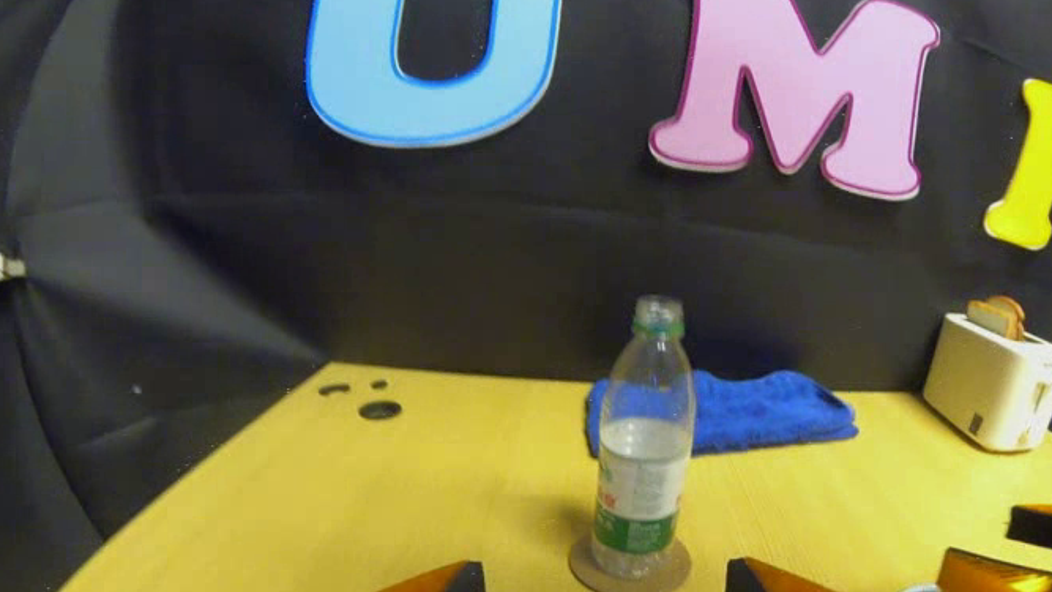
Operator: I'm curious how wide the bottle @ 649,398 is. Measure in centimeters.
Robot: 3 centimeters.
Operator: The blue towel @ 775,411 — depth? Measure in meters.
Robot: 0.26 meters.
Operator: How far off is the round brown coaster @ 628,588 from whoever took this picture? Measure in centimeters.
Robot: 16 centimeters.
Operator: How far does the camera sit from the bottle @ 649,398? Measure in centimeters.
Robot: 14 centimeters.
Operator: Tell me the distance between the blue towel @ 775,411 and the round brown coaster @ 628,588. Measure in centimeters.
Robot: 15 centimeters.
